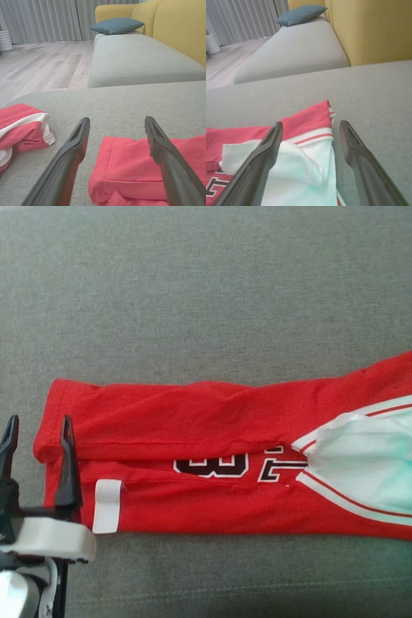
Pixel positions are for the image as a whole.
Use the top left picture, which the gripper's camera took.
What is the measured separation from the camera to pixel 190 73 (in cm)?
58.5

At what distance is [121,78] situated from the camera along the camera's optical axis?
59.2 cm

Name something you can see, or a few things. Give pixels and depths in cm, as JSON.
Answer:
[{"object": "floor", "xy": [19, 65], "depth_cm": 201.5}]

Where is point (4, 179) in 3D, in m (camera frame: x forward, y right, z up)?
(0.203, -0.141, -0.109)

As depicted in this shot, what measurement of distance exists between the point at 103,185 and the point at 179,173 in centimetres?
11.3

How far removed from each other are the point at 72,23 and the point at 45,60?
1.742 m

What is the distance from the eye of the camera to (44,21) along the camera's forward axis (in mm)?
3362

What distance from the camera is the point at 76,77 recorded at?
1.523 m

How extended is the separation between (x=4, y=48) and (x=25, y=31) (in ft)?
2.945

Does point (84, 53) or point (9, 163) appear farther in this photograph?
point (84, 53)

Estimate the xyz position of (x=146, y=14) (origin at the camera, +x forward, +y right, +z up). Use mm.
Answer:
(1609, 504, 1033)

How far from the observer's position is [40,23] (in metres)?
3.389

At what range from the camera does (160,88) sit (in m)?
0.389

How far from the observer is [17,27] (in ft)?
11.238

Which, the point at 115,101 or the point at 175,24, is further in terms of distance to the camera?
the point at 175,24

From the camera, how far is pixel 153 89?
1.276ft

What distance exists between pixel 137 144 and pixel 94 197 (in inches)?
3.42

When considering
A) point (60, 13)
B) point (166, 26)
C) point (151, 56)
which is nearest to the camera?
point (151, 56)
